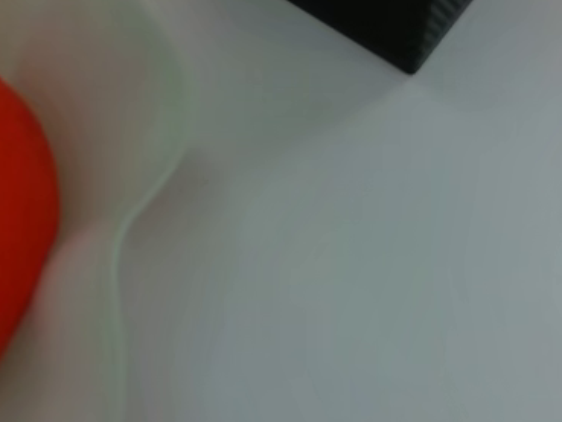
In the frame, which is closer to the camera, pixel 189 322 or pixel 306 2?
pixel 189 322

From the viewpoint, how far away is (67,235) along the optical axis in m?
0.199

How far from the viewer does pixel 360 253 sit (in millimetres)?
228

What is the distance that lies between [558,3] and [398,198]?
7.0cm

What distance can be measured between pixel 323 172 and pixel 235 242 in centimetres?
2.9

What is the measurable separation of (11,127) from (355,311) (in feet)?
0.296

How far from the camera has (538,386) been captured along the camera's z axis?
216 mm

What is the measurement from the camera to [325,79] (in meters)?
0.245

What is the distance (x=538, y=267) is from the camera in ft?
0.742

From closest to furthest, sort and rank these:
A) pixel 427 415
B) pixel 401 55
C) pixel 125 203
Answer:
1. pixel 125 203
2. pixel 427 415
3. pixel 401 55

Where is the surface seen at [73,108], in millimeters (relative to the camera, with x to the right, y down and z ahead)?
(-47, -23, 210)

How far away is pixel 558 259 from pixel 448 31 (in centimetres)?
6.7

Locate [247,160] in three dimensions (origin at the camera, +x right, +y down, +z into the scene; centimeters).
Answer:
(-0.9, -1.3, 23.8)

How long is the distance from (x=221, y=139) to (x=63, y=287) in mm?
73

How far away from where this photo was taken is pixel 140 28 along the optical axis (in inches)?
7.79

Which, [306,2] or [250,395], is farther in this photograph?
[306,2]

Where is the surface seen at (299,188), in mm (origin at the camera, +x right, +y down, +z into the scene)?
(5, -6, 235)

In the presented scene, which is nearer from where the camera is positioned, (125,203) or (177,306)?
(125,203)

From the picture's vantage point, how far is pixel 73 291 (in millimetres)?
177

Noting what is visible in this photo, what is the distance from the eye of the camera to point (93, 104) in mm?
206

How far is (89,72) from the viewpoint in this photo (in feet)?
0.675

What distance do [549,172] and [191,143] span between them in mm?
90

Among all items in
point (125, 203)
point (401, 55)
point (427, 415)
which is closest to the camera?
point (125, 203)
